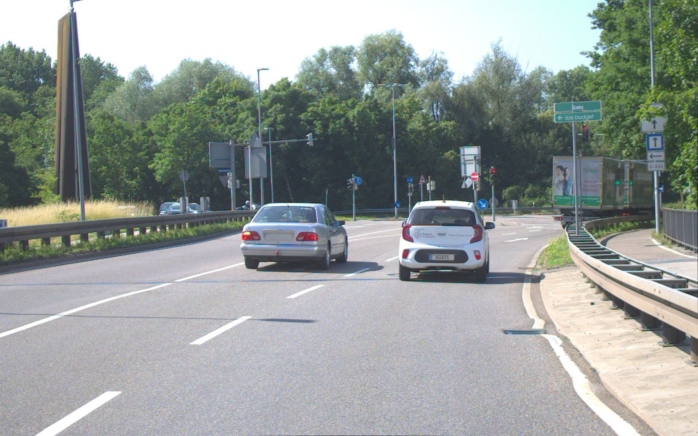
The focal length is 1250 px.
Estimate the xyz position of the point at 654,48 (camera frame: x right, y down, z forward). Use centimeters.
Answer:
(1160, -618, 4690)

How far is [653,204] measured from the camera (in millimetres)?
72463

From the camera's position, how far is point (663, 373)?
1006 cm

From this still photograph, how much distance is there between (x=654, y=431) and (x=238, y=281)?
14.7 metres

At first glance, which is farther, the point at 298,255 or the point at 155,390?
the point at 298,255

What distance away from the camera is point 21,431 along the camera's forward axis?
800 cm

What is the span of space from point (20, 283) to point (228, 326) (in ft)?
25.9

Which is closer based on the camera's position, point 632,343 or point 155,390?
point 155,390

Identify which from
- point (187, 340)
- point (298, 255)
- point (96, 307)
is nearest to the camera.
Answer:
point (187, 340)

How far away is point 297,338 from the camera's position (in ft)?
43.5

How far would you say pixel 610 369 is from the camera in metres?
10.5

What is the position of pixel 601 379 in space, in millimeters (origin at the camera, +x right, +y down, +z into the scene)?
(2083, 1342, 10164)

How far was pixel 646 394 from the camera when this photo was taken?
30.4ft

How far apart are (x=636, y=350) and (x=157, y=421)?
5.08 m

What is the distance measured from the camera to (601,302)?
16720 millimetres

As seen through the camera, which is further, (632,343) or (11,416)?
(632,343)

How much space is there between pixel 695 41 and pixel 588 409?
3251cm

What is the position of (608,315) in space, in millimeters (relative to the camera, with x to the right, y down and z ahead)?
(3131, 1213, 14910)

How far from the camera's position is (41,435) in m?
7.84

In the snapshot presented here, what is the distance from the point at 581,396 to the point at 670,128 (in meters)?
34.7

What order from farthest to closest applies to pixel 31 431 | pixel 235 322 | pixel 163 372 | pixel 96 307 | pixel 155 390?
pixel 96 307, pixel 235 322, pixel 163 372, pixel 155 390, pixel 31 431

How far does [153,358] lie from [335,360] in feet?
5.62

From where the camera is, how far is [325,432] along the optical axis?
26.3 feet
